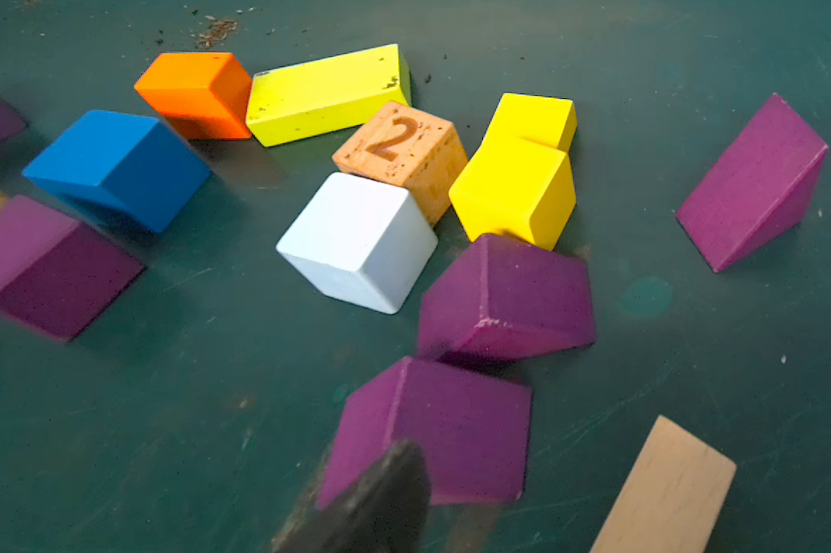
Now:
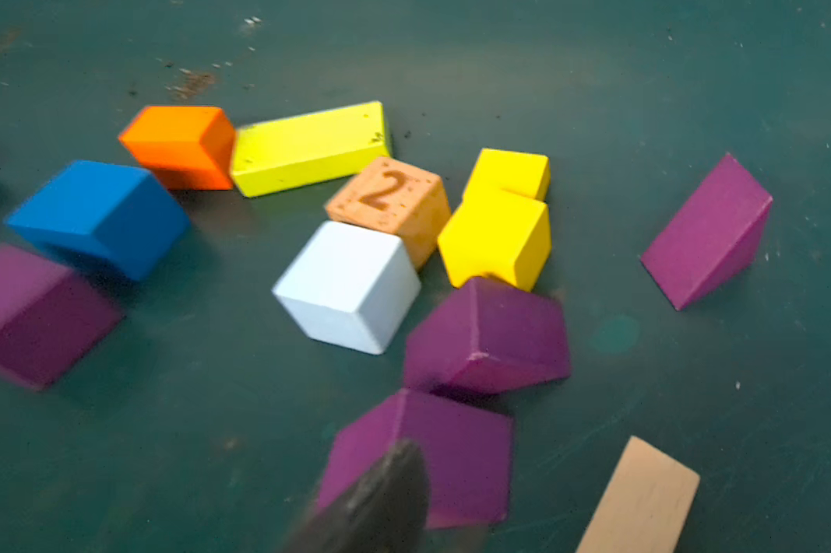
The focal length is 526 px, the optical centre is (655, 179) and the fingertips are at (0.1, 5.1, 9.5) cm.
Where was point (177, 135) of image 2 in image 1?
[188, 82]
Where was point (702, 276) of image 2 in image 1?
[744, 235]
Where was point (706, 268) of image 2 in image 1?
[749, 225]
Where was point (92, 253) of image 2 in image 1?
[107, 204]
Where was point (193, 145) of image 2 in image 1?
[205, 93]
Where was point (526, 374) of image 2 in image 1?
[545, 341]
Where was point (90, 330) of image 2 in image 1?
[113, 282]
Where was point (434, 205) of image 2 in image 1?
[448, 155]
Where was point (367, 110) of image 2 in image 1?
[383, 54]
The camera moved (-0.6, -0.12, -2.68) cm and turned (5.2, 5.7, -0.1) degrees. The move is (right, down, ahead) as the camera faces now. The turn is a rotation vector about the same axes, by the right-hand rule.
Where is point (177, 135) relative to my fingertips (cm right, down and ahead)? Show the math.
In image 1: (188, 82)
Lens distortion: small
With the camera's turn undone = (188, 82) rotated by (-5.2, -5.7, 0.1) degrees = (93, 122)
Parallax in x = 93 - 177 = -84 px
Pixels from centre = 93 - 655 = -562 px
Depth = (focal length × move right - pixels from centre × move ahead) / parallax = (526 × (-0.6) - (-562) × (-2.68)) / (-84) = (-315.6 - 1506.16) / (-84) = -1821.76 / (-84) = 21.7 cm
Right of the camera ≈ -19.8 cm
Down from the camera ≈ -1.7 cm
Offset = (right, down, depth) - fingertips = (-19.8, -1.7, 21.7) - (0.1, 5.1, 9.5) = (-19.9, -6.8, 12.2) cm
Between the fingers? no
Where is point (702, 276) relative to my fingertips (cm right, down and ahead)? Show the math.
In image 1: (744, 235)
Lens distortion: small
With the camera's turn undone = (744, 235) rotated by (-5.2, -5.7, 0.1) degrees = (692, 283)
Parallax in x = 692 - 702 = -10 px
Pixels from centre = 692 - 655 = 37 px
Depth = (focal length × move right - pixels from centre × move ahead) / parallax = (526 × (-0.6) - 37 × (-2.68)) / (-10) = (-315.6 - (-99.16)) / (-10) = -216.44 / (-10) = 21.6 cm
Right of the camera ≈ 1.9 cm
Down from the camera ≈ 3.8 cm
Offset = (right, down, depth) - fingertips = (1.9, 3.8, 21.6) - (0.1, 5.1, 9.5) = (1.8, -1.3, 12.1) cm
Between the fingers? no
